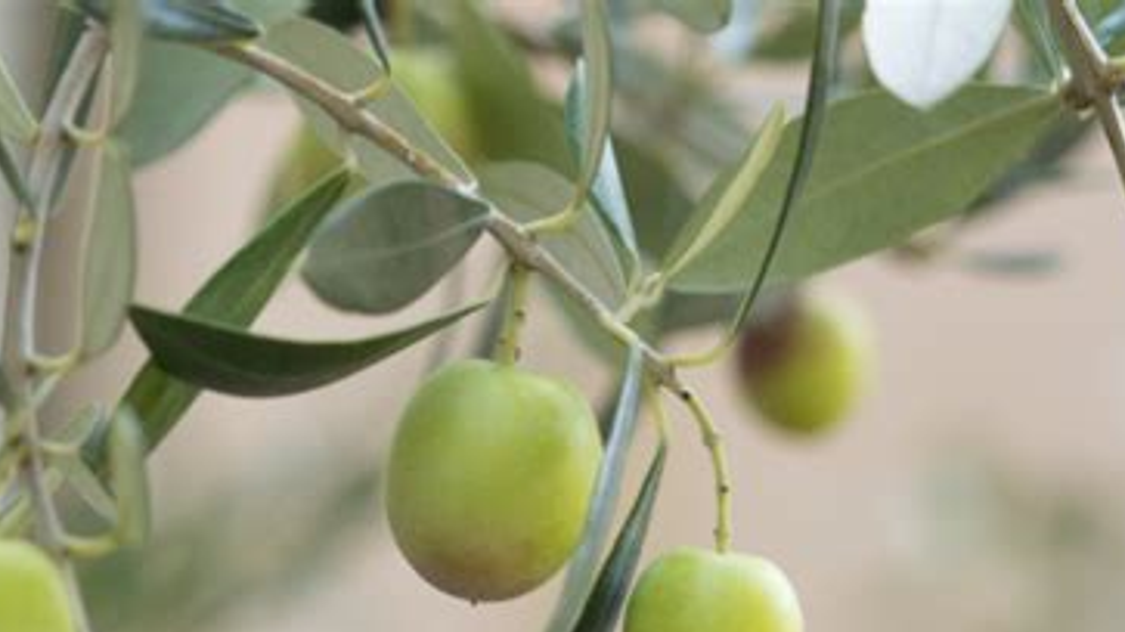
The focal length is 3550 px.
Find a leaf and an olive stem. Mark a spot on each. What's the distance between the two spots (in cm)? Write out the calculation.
Leaf: at (878, 181), depth ≈ 37.6 cm
Olive stem: at (717, 469), depth ≈ 36.3 cm
Difference in the image plane ≈ 3.5 cm
Depth difference = 37.6 − 36.3 = 1.3 cm
Distance = √(difference in the image plane² + depth difference²) = √(3.5² + 1.3²) = 3.7 cm
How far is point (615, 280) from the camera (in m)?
0.370
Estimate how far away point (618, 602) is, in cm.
34.9
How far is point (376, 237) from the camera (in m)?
0.309
